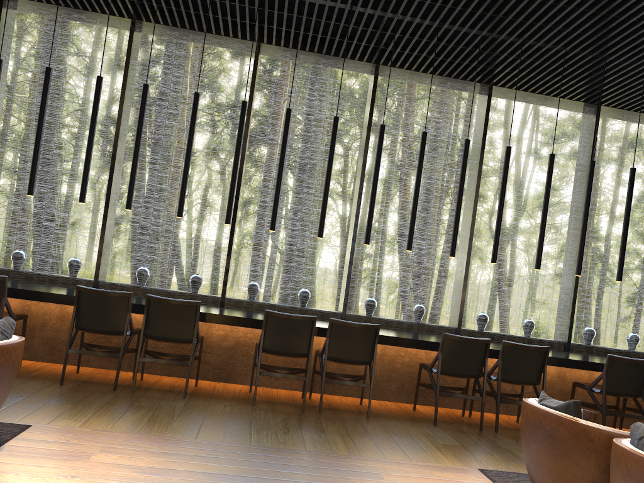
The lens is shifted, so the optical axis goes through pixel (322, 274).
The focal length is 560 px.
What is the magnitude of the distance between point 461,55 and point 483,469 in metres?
4.67

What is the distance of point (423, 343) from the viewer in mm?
5459

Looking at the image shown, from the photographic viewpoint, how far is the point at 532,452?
10.1 feet

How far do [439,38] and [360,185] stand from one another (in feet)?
6.21

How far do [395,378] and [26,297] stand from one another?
3615mm

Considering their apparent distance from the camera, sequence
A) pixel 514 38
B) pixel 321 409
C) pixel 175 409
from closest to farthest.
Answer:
pixel 175 409 < pixel 321 409 < pixel 514 38

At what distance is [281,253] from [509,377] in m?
15.1

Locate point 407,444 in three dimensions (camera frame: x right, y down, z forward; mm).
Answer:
(648, 1282, 4202)

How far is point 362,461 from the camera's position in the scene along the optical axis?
142 inches

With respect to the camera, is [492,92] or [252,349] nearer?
[252,349]

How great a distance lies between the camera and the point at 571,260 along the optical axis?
24.3 feet

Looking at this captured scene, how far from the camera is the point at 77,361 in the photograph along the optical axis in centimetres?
541

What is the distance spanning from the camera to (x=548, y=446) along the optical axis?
297 centimetres

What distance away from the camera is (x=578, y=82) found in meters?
6.74

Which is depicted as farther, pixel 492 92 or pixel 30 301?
pixel 492 92

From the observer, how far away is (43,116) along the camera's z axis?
540cm

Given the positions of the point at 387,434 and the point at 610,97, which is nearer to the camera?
the point at 387,434

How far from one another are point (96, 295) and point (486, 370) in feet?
11.4

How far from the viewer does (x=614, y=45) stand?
574cm

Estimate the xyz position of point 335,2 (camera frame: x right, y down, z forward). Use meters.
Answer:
(0.14, -2.80, 5.72)

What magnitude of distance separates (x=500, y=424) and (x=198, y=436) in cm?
308

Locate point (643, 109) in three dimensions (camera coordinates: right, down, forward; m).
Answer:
(4.18, -2.15, 7.25)

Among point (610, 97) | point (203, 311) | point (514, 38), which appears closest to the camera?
point (203, 311)
